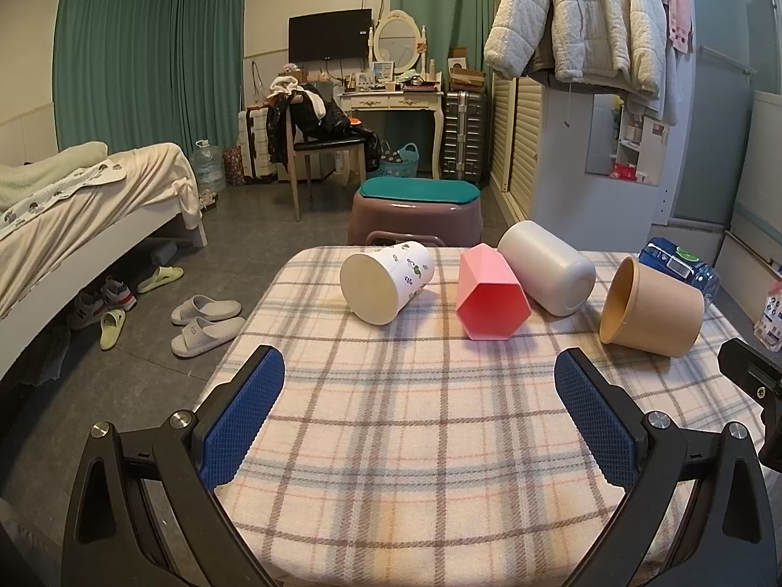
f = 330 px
> If you walked around to the far side and faced the camera, would the pink hexagonal cup at (491, 308) be on your right or left relative to the tan paper cup at (653, 313)?
Right
> An arrow drawn on the photo from the pink hexagonal cup at (491, 308) to the tan paper cup at (653, 313) points which way horizontally, right or left?
Right
